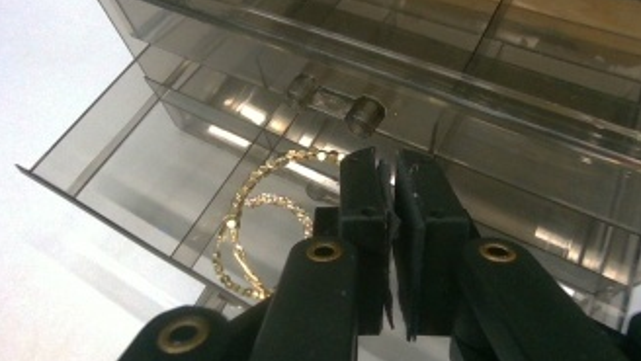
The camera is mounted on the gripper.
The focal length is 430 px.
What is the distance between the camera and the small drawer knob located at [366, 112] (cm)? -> roughly 14.0 cm
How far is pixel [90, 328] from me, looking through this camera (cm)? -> roughly 20.7 cm
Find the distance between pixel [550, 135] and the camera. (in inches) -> roughly 4.4 in
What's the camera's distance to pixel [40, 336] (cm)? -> roughly 20.8 cm
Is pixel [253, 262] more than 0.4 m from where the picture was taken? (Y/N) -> N
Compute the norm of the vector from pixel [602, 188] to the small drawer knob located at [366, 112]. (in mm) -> roughly 74 mm
